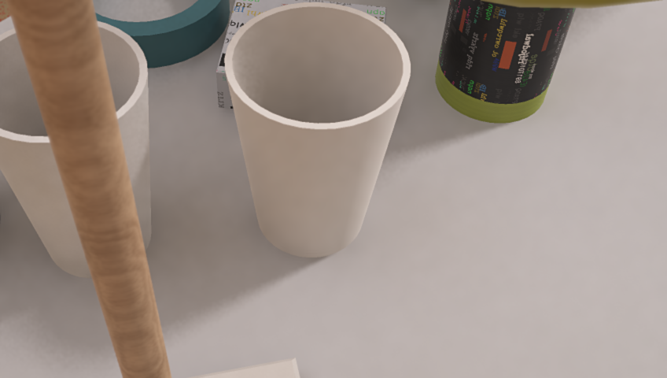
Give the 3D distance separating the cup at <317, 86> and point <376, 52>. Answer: Straight line: 39 millimeters.
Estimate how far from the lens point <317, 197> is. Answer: Somewhere near 355 millimeters.
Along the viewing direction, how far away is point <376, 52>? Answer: That's 362 millimeters.
